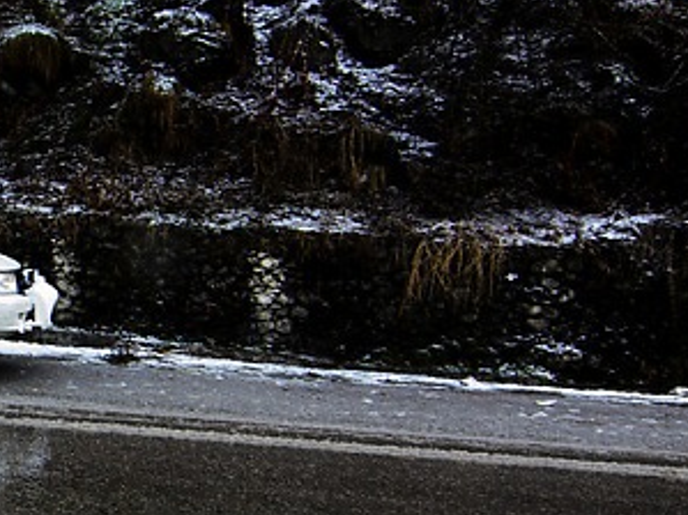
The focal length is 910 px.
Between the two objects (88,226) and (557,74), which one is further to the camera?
(557,74)

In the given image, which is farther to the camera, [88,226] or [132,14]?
[132,14]

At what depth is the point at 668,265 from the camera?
439 inches

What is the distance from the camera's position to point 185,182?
1223cm

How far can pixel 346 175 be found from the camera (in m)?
12.4

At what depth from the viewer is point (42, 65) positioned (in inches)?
537

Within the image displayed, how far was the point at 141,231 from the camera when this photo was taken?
36.1ft

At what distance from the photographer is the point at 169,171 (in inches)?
492

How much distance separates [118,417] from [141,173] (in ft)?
20.4

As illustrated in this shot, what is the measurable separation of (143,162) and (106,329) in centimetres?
284

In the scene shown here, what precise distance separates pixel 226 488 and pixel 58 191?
7.77m

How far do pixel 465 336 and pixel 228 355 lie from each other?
2.67m

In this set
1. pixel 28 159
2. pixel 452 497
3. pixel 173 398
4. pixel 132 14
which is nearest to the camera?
pixel 452 497

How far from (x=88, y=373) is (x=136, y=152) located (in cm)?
498

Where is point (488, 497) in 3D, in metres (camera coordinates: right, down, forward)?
(0.78, 1.38, 5.60)

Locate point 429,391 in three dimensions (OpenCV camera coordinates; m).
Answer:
(0.75, 1.29, 9.20)

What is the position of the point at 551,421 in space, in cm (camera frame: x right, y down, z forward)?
(164, 137, 823)

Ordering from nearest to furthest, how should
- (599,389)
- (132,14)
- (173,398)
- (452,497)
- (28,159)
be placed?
(452,497) → (173,398) → (599,389) → (28,159) → (132,14)

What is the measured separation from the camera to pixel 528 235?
11.4m

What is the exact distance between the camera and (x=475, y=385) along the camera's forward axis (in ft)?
32.0

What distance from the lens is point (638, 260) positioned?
11.1 metres

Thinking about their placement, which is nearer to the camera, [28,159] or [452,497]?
[452,497]

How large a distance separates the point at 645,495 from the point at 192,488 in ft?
9.10
